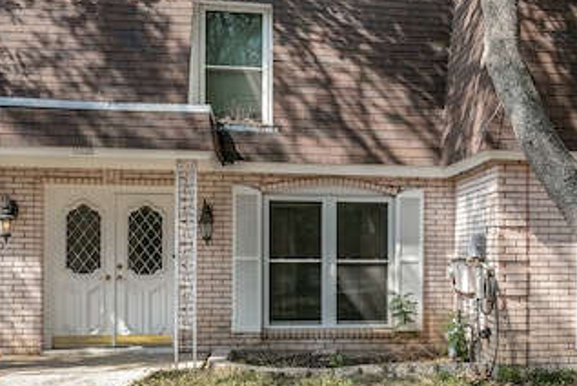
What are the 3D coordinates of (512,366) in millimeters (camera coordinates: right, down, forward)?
(2604, 2021, 7293)

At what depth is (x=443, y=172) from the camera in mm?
8895

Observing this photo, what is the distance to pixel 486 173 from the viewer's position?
7.80 meters

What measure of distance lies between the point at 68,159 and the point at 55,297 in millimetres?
2227

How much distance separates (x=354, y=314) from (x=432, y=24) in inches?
178

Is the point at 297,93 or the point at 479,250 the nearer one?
the point at 479,250

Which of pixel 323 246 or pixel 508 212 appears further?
pixel 323 246

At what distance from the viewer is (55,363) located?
8447mm

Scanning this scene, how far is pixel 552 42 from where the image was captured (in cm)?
763

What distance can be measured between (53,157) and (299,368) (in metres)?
3.83

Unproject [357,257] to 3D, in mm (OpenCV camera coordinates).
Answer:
(996, 921, 9207)

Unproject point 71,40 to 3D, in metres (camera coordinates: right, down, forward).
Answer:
(-2.95, -2.09, 9.50)

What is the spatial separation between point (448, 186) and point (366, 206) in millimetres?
1209

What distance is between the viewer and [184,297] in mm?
8274

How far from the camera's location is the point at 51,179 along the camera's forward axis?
30.3 feet

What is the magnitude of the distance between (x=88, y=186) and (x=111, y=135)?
1872 millimetres

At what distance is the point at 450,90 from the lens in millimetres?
9189

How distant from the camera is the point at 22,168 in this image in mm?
9152

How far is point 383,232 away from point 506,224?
2.20 m

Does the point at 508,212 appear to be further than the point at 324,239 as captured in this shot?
No

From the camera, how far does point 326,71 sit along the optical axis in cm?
951
